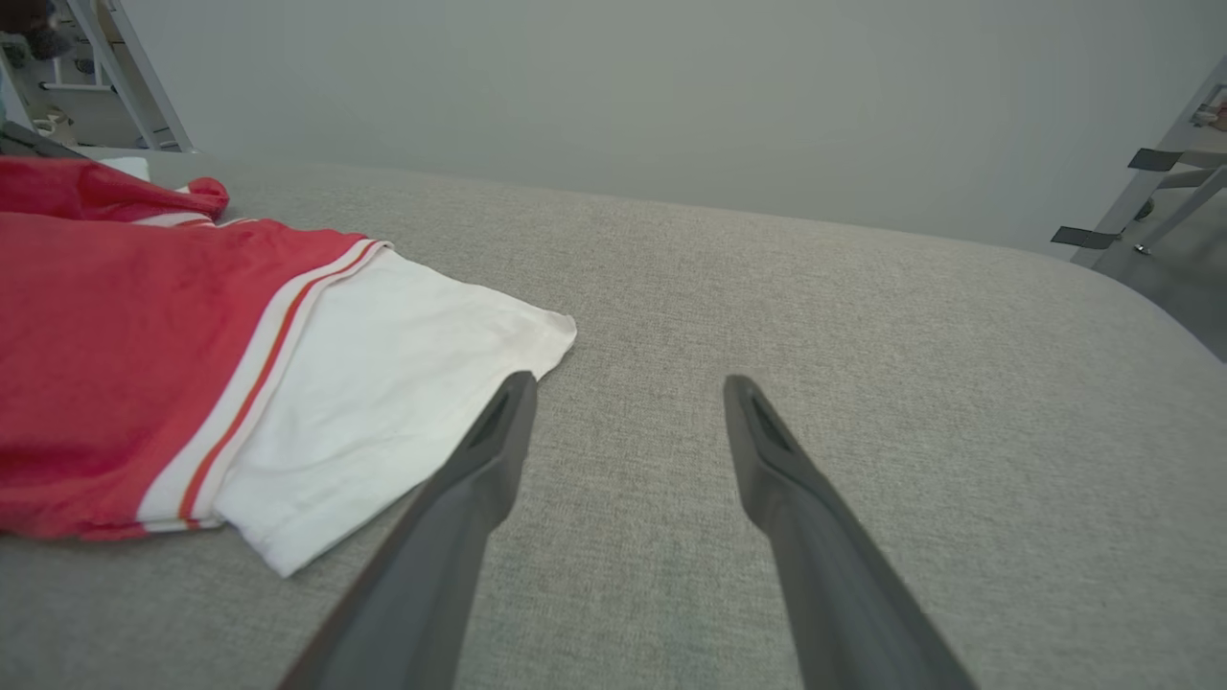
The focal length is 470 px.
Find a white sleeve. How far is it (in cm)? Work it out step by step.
Position in the image: (383, 382)
Endpoints: (221, 518), (486, 287)
Apparent span = sqrt((486 - 221)^2 + (518 - 287)^2) = 352 px
True span: about 13.4 cm
Depth = focal length * true span / apparent span = 470 * 13.4 / 352 = 17.9 cm
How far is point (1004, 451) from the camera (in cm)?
18.4
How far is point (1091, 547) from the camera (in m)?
0.156
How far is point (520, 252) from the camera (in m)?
0.270
